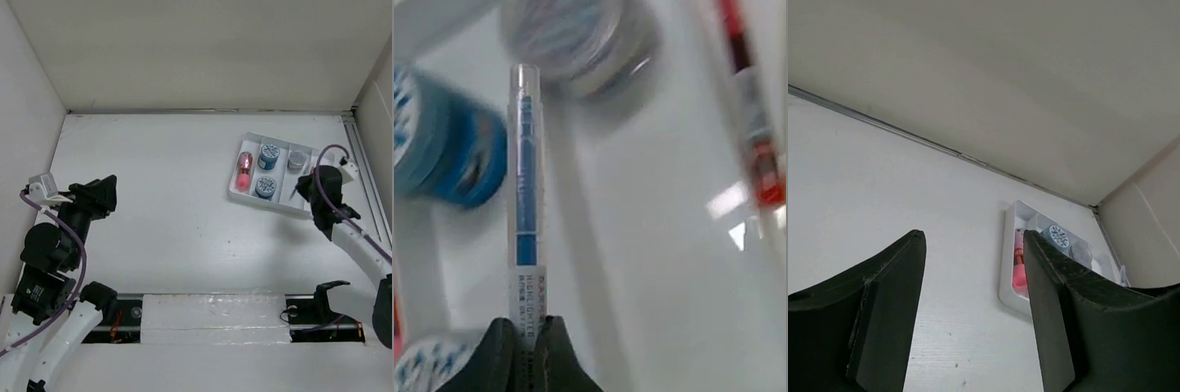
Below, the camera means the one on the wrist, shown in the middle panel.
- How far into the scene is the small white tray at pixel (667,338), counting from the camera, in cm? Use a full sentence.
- From where the picture was taken, the small white tray at pixel (667,338) is about 25.7 cm away.
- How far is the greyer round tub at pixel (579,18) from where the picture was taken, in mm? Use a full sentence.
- The estimated depth of the greyer round tub at pixel (579,18) from the camera is 259 mm.
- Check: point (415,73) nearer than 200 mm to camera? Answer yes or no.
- no
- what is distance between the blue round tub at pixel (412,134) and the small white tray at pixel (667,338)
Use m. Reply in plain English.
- Straight-line distance, the blue round tub at pixel (412,134) to the small white tray at pixel (667,338): 0.148 m.
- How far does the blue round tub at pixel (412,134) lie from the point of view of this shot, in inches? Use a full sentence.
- The blue round tub at pixel (412,134) sits 10.3 in from the camera.
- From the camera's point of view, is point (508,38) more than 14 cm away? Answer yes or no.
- yes
